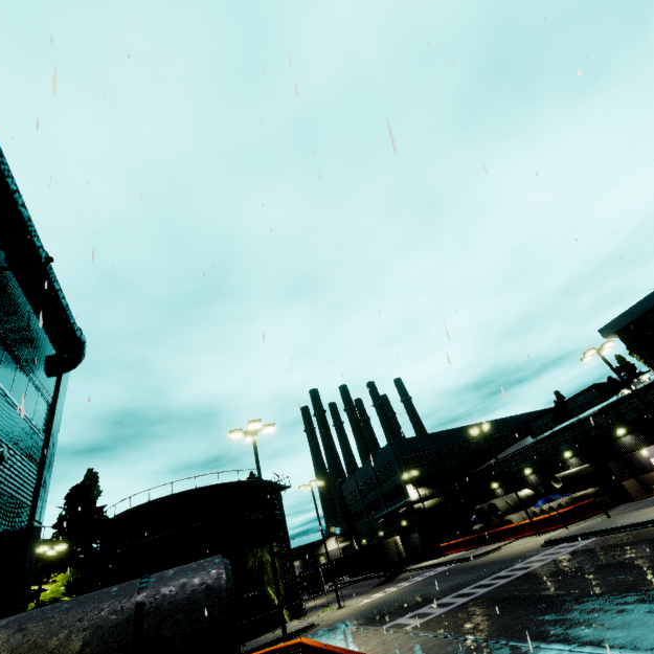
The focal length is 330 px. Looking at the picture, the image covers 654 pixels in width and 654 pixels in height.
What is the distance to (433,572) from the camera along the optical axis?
31.0 metres

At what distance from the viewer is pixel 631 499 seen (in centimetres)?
3080

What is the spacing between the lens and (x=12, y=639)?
4.31m

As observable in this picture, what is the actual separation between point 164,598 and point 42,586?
32.6 metres

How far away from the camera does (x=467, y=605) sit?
15.4 m

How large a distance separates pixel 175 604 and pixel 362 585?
161 ft

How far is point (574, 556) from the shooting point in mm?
17655

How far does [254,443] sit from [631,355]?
24971 mm

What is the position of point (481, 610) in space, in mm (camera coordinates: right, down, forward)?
(6375, 11670, 13795)

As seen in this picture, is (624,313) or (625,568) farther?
(624,313)

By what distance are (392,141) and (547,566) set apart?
2346 cm

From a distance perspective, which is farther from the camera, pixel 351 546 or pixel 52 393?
pixel 351 546

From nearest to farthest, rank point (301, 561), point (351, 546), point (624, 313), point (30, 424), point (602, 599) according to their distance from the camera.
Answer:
point (602, 599)
point (30, 424)
point (624, 313)
point (351, 546)
point (301, 561)

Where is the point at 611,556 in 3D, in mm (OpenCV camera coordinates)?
(12835, 10335, 15122)

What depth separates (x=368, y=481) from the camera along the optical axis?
5732cm

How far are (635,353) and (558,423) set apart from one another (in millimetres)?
21266

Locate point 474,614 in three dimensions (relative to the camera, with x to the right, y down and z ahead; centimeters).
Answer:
(598, 1165, 1358)

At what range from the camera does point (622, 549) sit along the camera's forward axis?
15568 mm

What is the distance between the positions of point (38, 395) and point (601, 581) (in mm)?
23620

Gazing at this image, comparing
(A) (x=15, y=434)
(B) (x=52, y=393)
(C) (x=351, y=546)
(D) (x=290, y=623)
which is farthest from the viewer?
(C) (x=351, y=546)

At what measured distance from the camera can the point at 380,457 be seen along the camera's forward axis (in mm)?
53191

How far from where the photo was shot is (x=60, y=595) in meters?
25.0

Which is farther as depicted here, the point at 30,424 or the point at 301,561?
the point at 301,561
